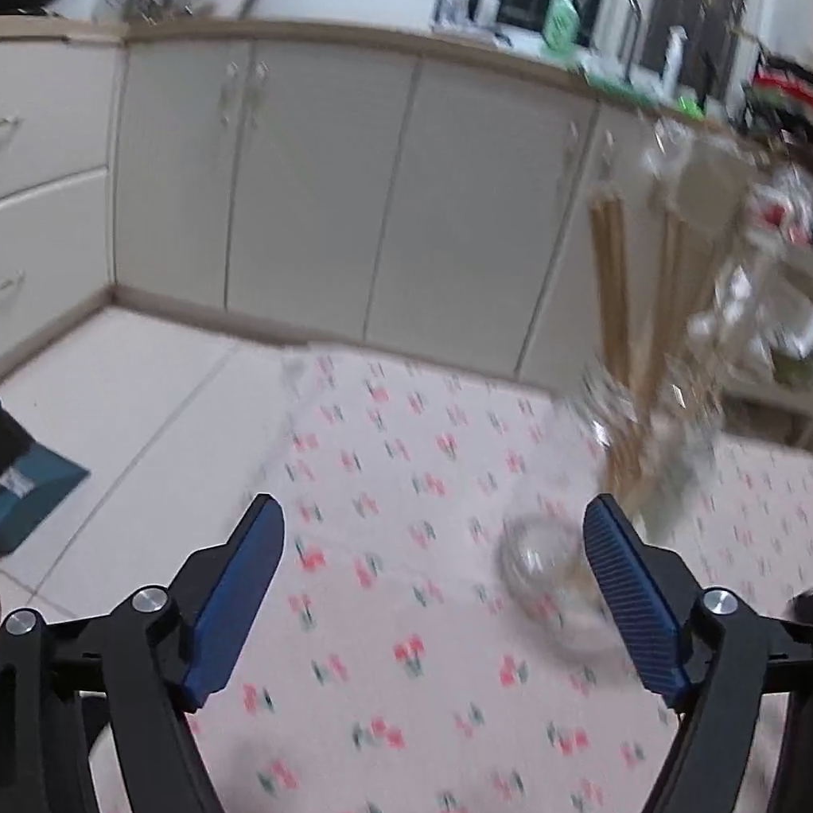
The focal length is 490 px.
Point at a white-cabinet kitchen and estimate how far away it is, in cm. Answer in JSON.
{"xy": [489, 162], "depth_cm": 94.7}
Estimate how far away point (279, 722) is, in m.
0.14
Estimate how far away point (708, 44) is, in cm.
122.1
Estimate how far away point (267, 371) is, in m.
1.11
